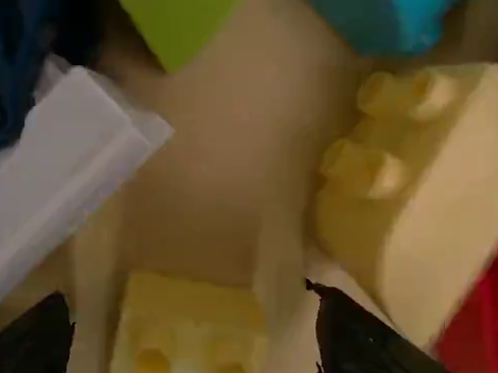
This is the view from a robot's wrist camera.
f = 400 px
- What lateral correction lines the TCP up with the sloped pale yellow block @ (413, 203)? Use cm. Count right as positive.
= 3.8
